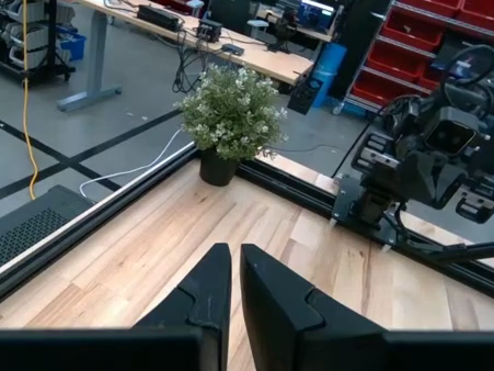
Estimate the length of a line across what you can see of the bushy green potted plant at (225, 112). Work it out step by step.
Actual span ≈ 17.1 cm
Endpoints: (201, 75), (253, 157)
Span in pixels = √((253 - 201)² + (157 - 75)²) = 97 px
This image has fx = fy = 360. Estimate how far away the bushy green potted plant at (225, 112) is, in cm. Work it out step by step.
Distance from the camera = focal length · actual span / span in pixels = 360 · 17.1 / 97 = 63.5 cm
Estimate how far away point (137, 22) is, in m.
2.052
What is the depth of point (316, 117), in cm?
390.6
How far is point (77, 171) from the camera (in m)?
2.063
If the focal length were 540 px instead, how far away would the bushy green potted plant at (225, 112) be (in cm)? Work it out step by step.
Distance from the camera = focal length · actual span / span in pixels = 540 · 17.1 / 97 = 95.2 cm
